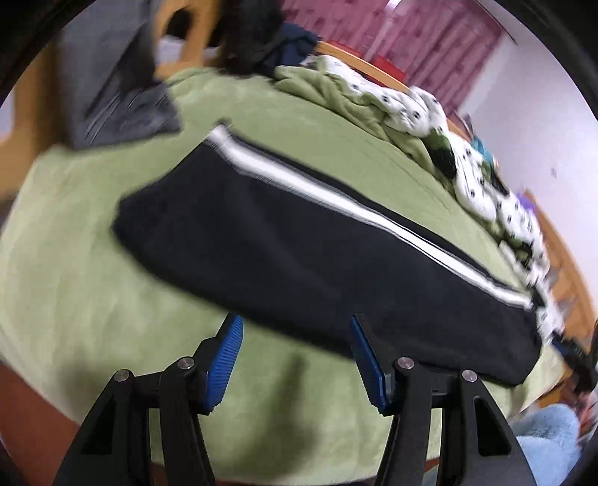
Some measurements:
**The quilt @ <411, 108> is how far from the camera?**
approx. 600 millimetres

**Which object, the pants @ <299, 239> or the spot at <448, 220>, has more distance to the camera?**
the spot at <448, 220>

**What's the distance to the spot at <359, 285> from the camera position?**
approx. 203 millimetres

